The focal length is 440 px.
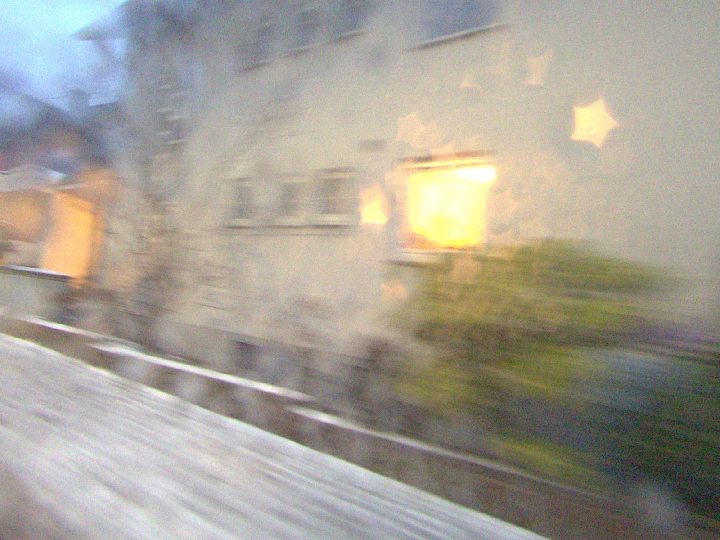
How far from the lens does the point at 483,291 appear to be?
3128 millimetres

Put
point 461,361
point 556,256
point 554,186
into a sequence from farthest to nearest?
point 554,186, point 461,361, point 556,256

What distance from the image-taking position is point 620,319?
2.85 meters

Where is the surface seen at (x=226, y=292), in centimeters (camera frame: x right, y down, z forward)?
(-230, 38, 755)

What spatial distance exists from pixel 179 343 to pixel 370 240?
14.4 ft

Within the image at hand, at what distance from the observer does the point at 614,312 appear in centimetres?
290

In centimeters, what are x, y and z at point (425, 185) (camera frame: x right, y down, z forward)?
(85, -106, 592)

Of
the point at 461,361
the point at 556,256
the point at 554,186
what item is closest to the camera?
the point at 556,256

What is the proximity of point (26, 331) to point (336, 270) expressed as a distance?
4.60 metres

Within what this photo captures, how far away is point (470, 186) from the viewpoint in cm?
551

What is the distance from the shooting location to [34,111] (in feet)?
16.8

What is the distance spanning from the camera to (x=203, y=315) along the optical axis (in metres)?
7.84

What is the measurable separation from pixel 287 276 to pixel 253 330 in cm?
105

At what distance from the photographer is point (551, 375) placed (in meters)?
2.89

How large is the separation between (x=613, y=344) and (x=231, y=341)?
5.59 m

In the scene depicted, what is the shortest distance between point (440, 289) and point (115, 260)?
8.85 metres

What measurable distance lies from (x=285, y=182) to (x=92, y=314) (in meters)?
3.45

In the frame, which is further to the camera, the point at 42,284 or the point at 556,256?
the point at 42,284

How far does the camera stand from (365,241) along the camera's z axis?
610 centimetres

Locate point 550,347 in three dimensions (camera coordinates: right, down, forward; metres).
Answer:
(1.41, 0.56, 3.37)

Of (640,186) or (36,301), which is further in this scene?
(36,301)

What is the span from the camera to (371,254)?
6.03m
